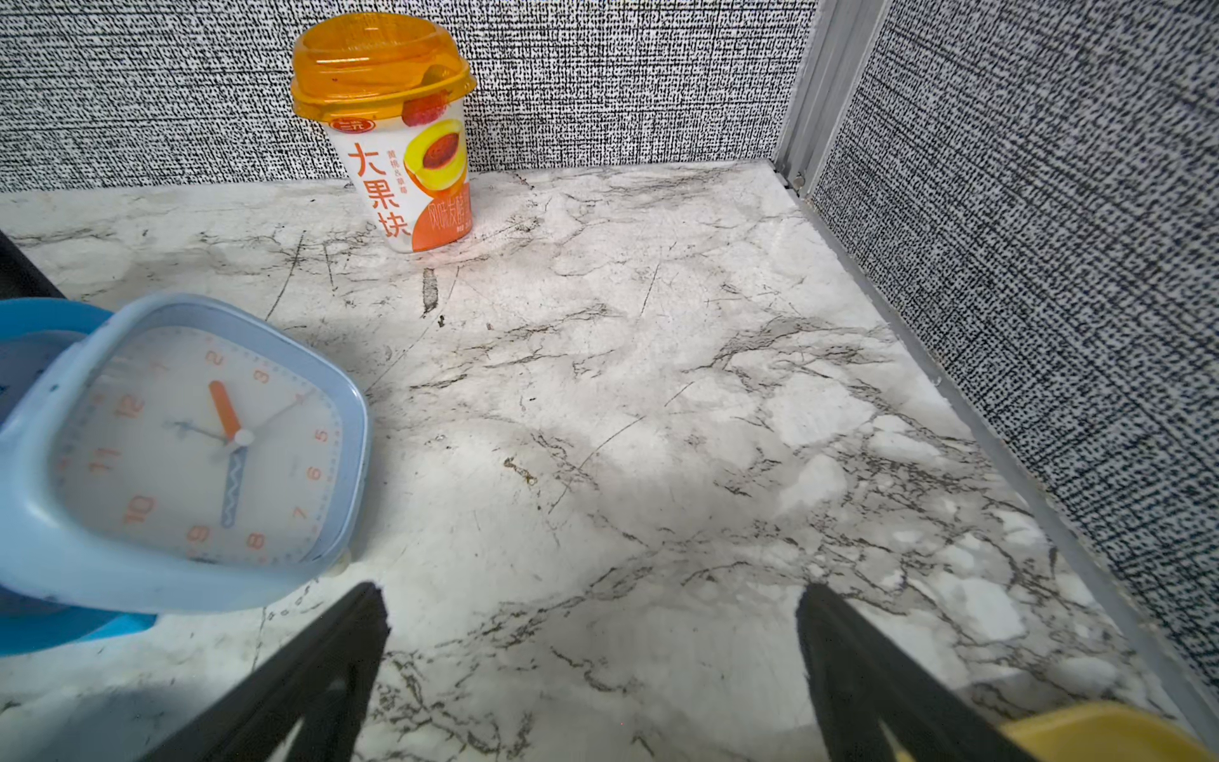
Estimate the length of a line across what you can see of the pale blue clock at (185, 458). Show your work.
Actual span ≈ 9.5 cm
Edges: (185, 294), (185, 613)
Span in the image = 613 - 294 = 319 px
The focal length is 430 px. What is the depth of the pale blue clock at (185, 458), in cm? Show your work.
Depth = focal length * actual span / span in the image = 430 * 9.5 / 319 = 12.8 cm
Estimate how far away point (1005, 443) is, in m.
0.273
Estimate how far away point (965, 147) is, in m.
0.291
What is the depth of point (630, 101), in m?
0.356
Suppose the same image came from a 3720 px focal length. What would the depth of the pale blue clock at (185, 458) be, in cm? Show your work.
Depth = focal length * actual span / span in the image = 3720 * 9.5 / 319 = 110.8 cm
